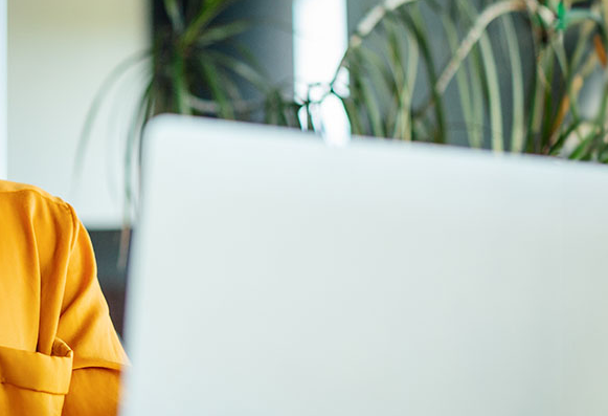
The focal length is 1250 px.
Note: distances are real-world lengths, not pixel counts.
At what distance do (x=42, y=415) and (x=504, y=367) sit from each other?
914 mm

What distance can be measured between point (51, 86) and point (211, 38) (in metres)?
2.00

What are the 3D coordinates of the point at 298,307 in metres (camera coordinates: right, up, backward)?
(0.00, -0.06, -0.77)

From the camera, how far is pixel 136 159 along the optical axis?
3631 mm

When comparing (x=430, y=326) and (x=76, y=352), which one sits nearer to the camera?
(x=430, y=326)

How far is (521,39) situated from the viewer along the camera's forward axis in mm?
3727

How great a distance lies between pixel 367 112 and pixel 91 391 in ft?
3.14

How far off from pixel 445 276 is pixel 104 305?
1.01m

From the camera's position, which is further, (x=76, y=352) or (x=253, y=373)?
(x=76, y=352)

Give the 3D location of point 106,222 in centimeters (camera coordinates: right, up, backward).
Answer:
(-73, -5, -459)

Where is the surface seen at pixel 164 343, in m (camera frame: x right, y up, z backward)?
(-0.08, -0.08, -0.73)

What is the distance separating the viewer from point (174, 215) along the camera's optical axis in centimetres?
73

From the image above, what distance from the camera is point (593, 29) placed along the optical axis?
2.63 m

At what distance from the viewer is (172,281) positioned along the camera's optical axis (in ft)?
2.40

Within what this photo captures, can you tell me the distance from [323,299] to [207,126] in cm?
13

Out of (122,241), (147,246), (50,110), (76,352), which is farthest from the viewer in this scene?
(50,110)

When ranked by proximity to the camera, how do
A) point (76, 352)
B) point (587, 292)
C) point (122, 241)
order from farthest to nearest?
point (122, 241) → point (76, 352) → point (587, 292)

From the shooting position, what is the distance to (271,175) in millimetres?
759

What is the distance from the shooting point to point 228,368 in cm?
75

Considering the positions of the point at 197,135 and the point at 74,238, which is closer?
the point at 197,135

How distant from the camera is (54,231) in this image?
1.75m

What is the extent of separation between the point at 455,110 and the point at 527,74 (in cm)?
57

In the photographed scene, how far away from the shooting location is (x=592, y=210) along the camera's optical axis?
0.86 meters
